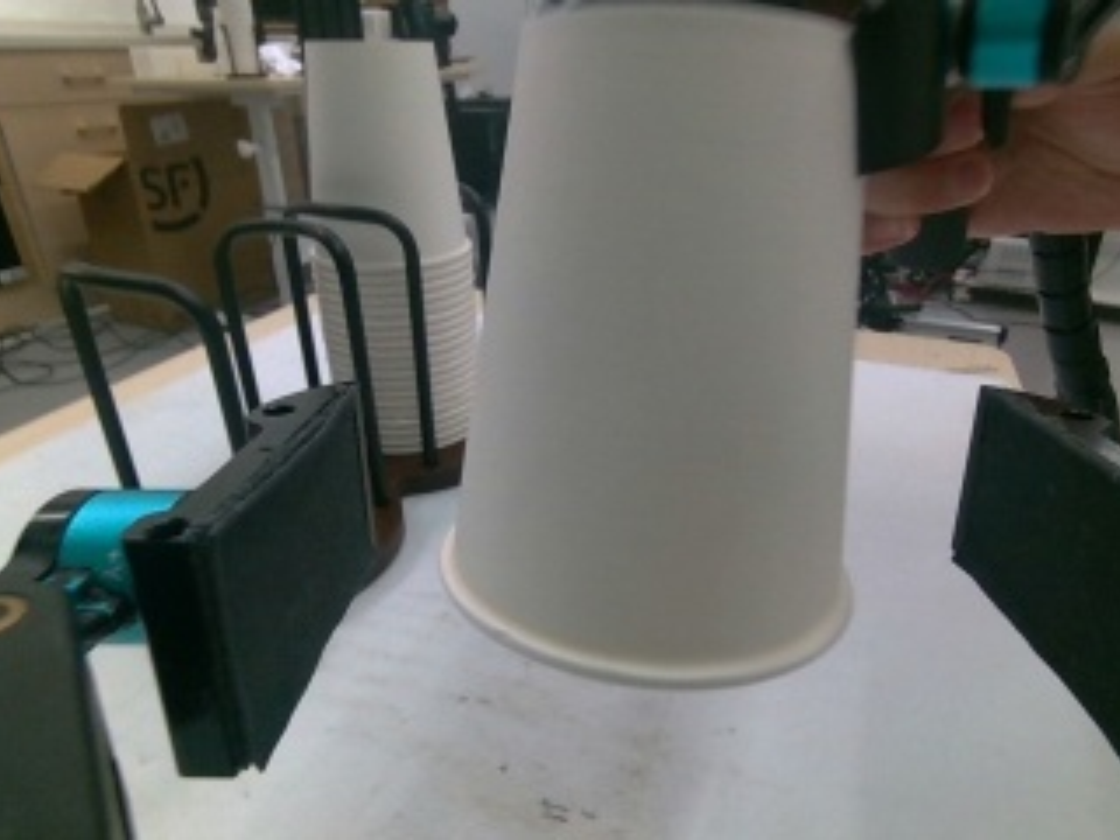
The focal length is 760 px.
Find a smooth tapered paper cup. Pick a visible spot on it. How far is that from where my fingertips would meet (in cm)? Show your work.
Where the fingertips would meet: at (660, 470), depth ≈ 11.4 cm
Smooth tapered paper cup: at (642, 558), depth ≈ 10.3 cm
Forward = object depth - fingertip depth = 10.3 - 11.4 = -1.1 cm
Right of the fingertips ≈ -0.3 cm
Down from the fingertips ≈ 1.1 cm
Distance = sqrt(forward^2 + right^2 + down^2) = sqrt((-1.1)^2 + (-0.3)^2 + 1.1^2) = 1.6 cm
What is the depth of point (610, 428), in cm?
10.2
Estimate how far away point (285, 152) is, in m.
2.290
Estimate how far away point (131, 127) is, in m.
2.223
